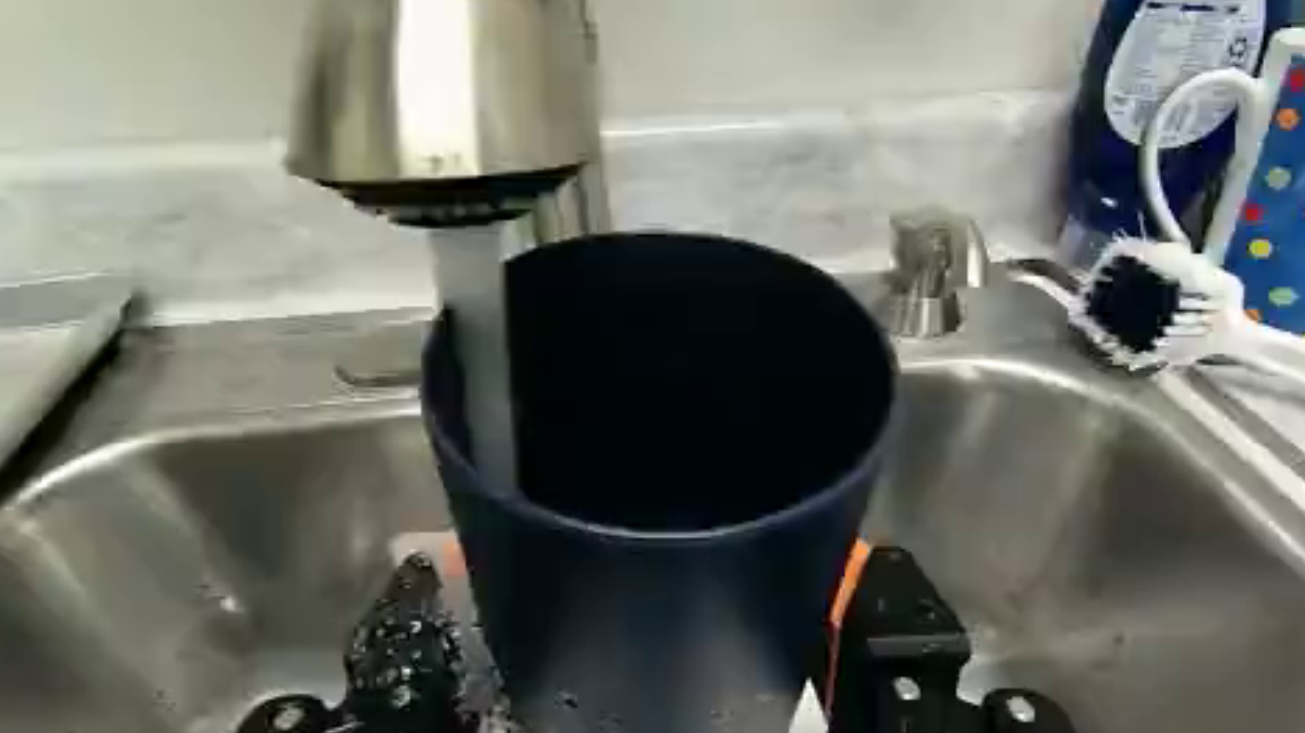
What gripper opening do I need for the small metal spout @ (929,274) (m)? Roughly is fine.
0.05 metres
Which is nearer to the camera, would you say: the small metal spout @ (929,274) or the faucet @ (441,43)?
the faucet
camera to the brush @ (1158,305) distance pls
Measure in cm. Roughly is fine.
31 centimetres
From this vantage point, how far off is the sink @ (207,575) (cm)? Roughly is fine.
35 centimetres
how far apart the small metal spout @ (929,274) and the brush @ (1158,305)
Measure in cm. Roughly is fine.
10 centimetres
